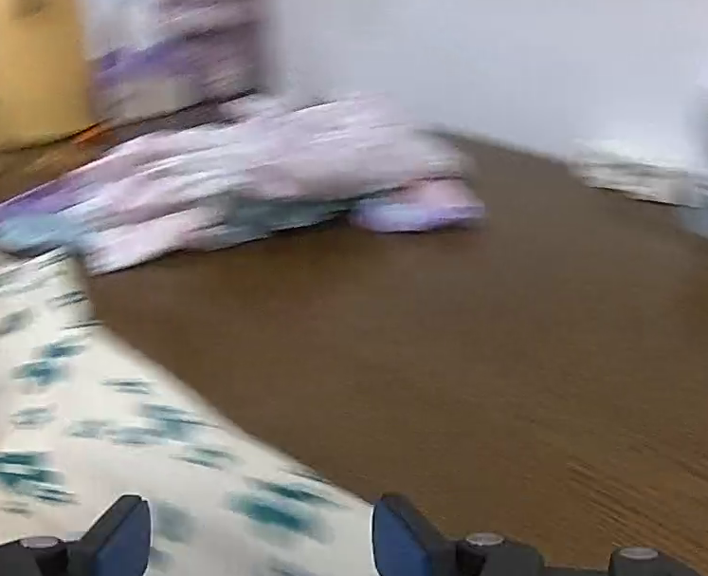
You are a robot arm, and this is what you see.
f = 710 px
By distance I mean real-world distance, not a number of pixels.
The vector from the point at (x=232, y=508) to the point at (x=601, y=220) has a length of 39.7 cm.
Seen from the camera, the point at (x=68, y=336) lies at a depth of 33.6 cm.
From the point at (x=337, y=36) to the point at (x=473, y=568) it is 78.9 cm.
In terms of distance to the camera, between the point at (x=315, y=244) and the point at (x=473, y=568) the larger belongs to the point at (x=315, y=244).
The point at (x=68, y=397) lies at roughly 30.2 cm from the camera.
